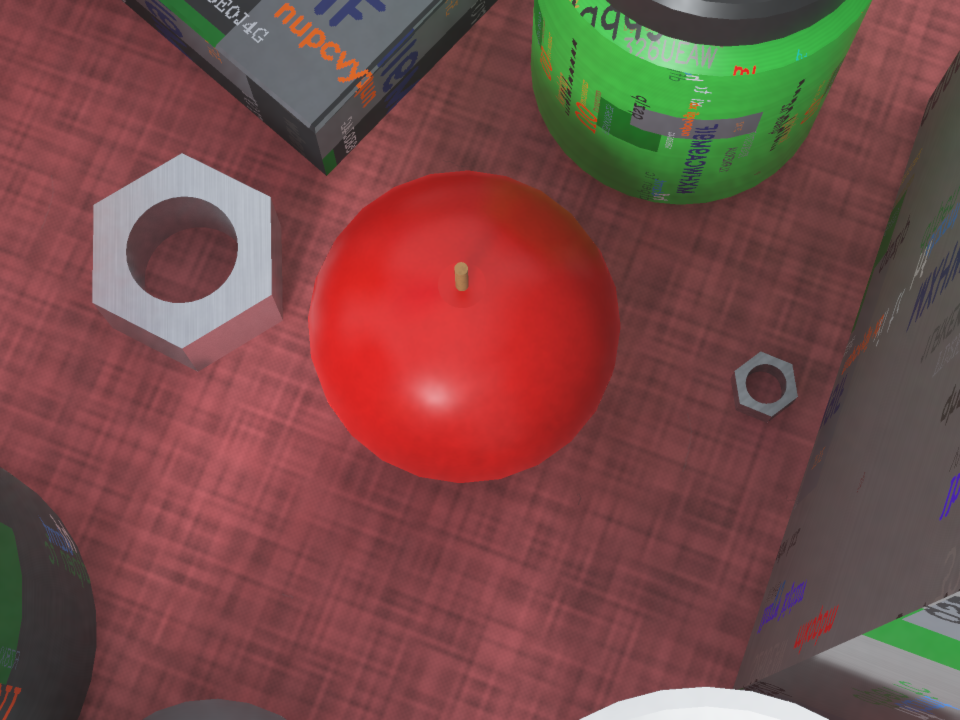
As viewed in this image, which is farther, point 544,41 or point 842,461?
point 544,41

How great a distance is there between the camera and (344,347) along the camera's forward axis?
328 mm

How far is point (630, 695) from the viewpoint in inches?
14.14

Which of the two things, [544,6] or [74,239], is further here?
[74,239]

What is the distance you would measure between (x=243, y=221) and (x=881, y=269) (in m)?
0.138

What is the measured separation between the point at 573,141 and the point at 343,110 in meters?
0.051

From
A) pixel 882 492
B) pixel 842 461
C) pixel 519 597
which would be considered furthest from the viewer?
pixel 519 597

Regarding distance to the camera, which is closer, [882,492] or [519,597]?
[882,492]

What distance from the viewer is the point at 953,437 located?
0.218 m

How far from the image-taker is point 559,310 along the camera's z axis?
324mm

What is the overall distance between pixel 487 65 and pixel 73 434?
0.419ft

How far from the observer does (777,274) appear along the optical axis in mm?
383

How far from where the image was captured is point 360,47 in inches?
14.49

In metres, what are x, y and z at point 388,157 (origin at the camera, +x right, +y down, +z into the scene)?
(-0.021, -0.047, 0.390)

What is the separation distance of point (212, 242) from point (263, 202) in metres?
0.025

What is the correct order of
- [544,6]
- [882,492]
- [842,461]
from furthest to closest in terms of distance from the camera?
[544,6] > [842,461] > [882,492]

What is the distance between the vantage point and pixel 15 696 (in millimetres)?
304

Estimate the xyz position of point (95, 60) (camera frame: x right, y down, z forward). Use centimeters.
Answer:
(-9.1, -7.1, 39.7)

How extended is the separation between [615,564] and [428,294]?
83 millimetres

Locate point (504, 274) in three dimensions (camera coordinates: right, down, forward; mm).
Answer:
(5, -16, 322)

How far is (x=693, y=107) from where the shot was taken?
12.92 inches

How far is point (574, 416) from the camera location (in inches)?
13.17

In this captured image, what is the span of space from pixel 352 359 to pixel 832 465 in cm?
9.6
